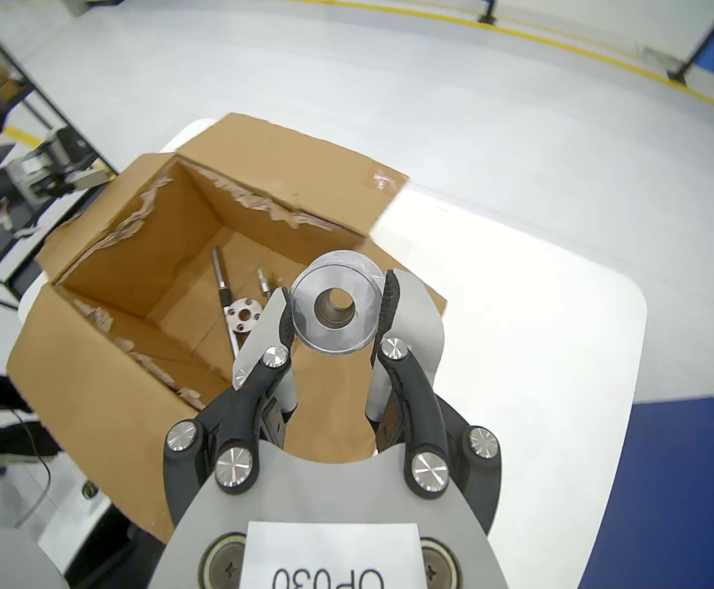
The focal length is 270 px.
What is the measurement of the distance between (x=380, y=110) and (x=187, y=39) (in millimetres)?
1970

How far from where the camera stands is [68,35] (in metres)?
2.57

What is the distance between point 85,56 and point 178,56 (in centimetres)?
120.2

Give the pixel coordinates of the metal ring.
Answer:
(306, 329)

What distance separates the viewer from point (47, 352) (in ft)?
0.93

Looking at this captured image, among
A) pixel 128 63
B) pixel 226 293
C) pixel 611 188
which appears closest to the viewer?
pixel 226 293

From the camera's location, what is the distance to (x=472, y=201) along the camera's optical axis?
1.24 meters

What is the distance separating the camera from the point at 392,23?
194.7 centimetres

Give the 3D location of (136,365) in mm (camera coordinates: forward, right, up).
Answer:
(263, -205, -76)

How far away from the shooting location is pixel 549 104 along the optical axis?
1473 millimetres

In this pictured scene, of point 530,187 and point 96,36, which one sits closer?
point 530,187

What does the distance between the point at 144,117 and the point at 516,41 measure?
2.70 m

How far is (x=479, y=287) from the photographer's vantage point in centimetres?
42.4

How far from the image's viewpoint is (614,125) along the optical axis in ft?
4.54

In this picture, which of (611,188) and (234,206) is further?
(611,188)

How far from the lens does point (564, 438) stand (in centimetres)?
33.5

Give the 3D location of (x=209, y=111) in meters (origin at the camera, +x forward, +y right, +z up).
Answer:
(1.681, -0.859, 1.145)

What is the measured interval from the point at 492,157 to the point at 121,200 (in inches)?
61.72
